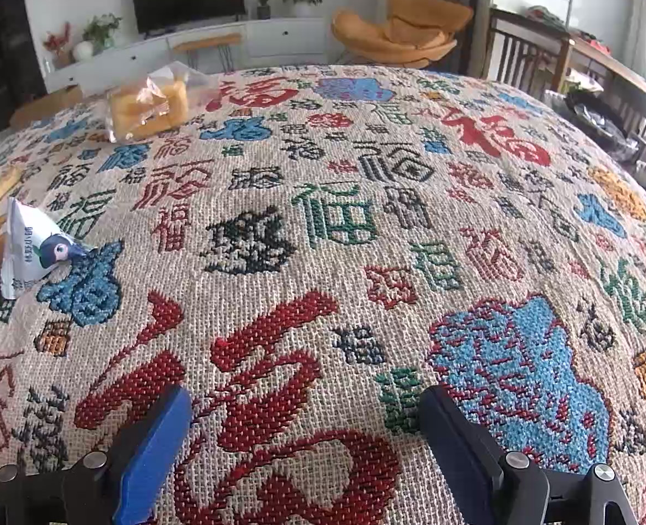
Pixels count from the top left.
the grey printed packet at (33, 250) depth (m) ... 0.131
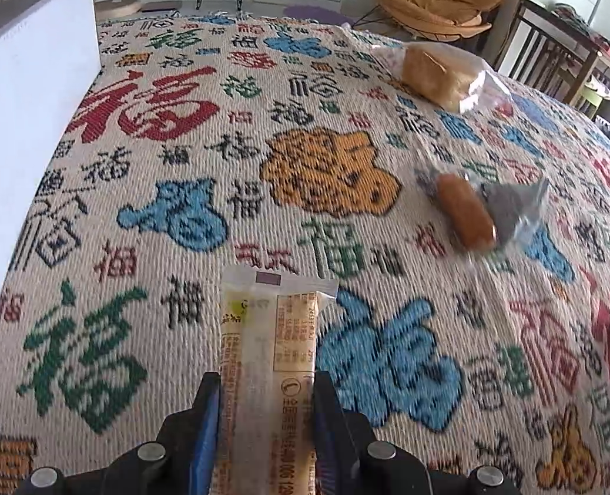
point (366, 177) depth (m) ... 0.233
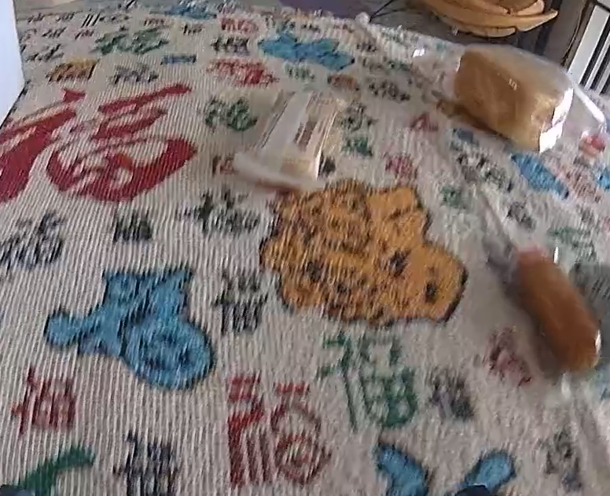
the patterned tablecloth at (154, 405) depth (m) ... 0.139
